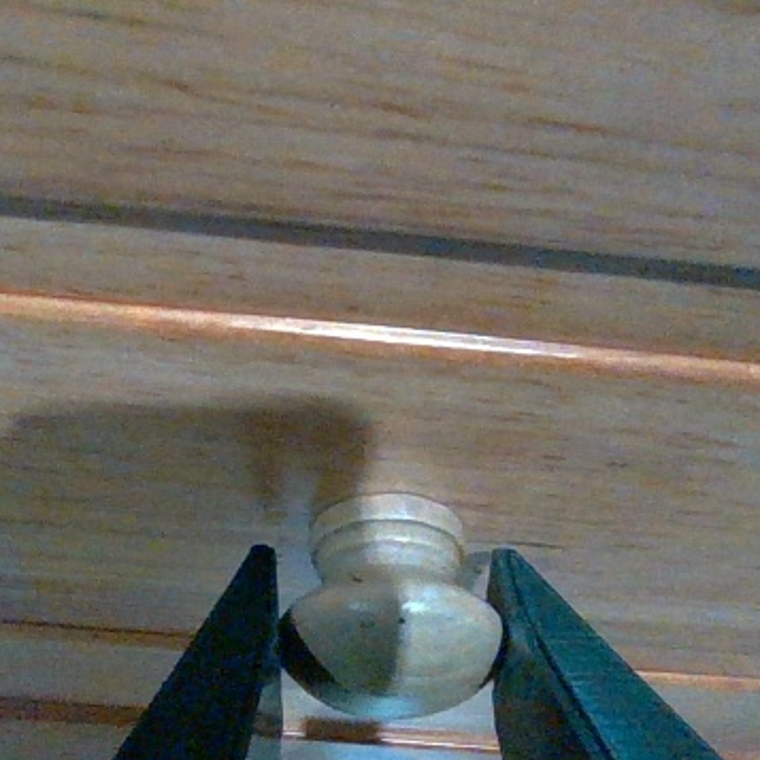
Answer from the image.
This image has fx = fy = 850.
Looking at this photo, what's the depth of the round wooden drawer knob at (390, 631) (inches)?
3.2 inches
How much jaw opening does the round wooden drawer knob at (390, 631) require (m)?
0.020 meters
